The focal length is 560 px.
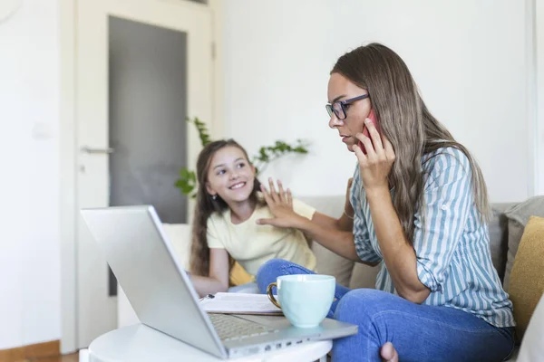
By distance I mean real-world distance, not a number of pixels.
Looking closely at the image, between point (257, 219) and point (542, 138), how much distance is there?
0.97 metres

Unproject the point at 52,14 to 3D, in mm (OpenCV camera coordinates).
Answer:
(-1123, -854, 2881)

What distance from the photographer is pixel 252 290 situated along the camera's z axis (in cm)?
168

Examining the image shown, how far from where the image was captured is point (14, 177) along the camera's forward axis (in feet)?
8.99

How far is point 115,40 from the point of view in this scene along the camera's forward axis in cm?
314

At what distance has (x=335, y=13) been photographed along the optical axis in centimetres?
261

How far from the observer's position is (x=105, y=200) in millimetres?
3037

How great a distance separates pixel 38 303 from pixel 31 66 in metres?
1.18

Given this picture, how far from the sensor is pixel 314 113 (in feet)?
8.93

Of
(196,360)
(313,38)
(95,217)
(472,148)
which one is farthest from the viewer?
(313,38)

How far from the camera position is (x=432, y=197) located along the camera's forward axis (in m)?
1.13

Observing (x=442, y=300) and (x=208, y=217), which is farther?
(x=208, y=217)

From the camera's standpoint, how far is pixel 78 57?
297 cm

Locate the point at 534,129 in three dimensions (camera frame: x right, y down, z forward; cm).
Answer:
(84, -16, 182)

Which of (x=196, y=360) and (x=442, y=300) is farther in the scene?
(x=442, y=300)

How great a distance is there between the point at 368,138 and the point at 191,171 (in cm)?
207

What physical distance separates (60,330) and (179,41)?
178 centimetres

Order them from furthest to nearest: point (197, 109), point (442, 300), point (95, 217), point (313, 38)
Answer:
point (197, 109) > point (313, 38) > point (442, 300) > point (95, 217)

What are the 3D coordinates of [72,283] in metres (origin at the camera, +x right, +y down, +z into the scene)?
(-1.04, 0.54, 2.94)

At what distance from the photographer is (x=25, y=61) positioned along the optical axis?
2.78 meters

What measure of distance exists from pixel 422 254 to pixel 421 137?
0.28 metres

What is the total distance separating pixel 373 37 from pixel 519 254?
50.8 inches

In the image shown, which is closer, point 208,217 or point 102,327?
point 208,217
